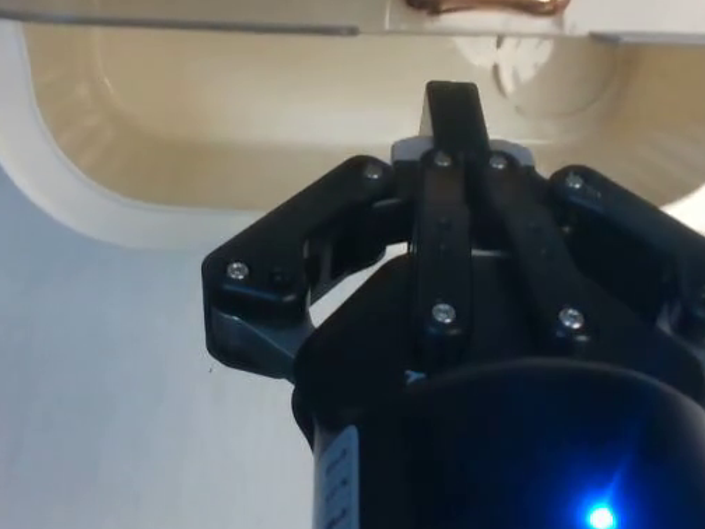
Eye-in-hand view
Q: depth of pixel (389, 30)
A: 23.3 centimetres
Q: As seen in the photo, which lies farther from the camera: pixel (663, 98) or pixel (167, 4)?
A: pixel (663, 98)
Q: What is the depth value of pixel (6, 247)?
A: 51.9 centimetres
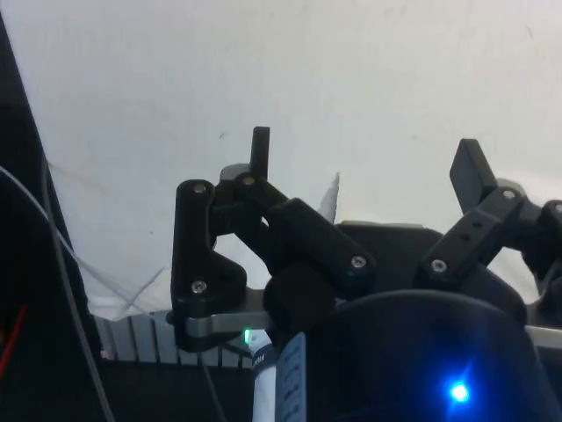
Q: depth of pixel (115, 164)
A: 69.1 centimetres
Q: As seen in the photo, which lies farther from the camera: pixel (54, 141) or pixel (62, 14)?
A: pixel (54, 141)
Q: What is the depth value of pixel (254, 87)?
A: 60.3 centimetres
